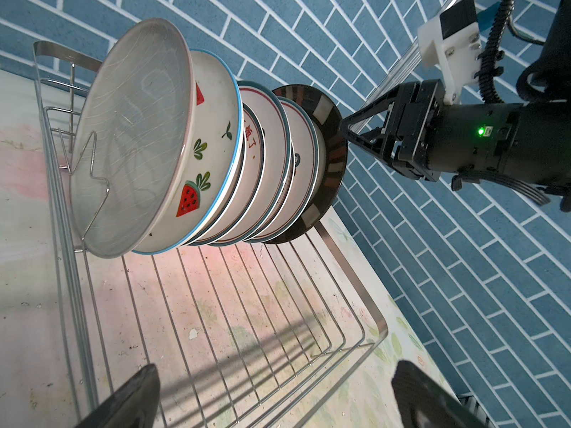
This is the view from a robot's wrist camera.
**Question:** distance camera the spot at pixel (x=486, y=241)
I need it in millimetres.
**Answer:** Approximately 578 millimetres.

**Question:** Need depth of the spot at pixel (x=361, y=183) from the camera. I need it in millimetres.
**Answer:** The camera is 790 millimetres from the spot at pixel (x=361, y=183).

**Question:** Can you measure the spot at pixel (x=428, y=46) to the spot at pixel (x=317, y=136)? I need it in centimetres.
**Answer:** roughly 13.8 centimetres

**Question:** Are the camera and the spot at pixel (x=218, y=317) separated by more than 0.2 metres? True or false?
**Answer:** True.

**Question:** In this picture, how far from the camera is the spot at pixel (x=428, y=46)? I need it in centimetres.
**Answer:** Around 24.3 centimetres.

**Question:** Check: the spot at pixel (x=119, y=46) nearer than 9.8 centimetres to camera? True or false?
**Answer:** False.

